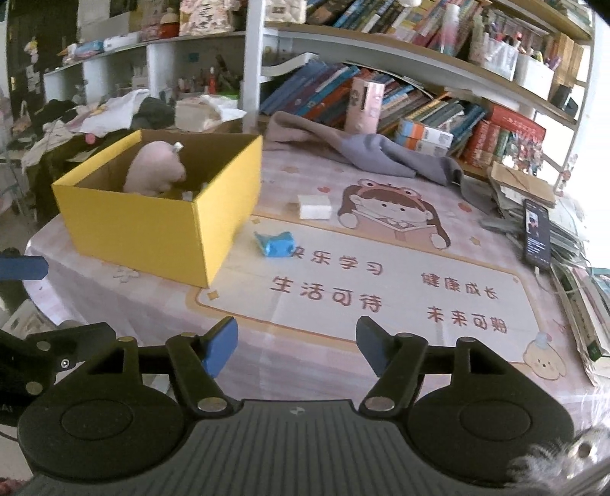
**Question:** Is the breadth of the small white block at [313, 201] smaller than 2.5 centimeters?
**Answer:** no

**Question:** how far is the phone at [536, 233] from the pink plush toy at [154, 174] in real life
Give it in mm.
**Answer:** 708 millimeters

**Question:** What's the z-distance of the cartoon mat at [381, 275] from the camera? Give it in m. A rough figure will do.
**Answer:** 0.37 meters

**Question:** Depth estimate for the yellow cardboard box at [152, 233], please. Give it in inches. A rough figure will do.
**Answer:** 11 inches

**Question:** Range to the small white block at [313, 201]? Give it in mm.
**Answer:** 444 millimeters

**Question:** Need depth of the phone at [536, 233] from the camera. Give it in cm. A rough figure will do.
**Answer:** 43 centimeters

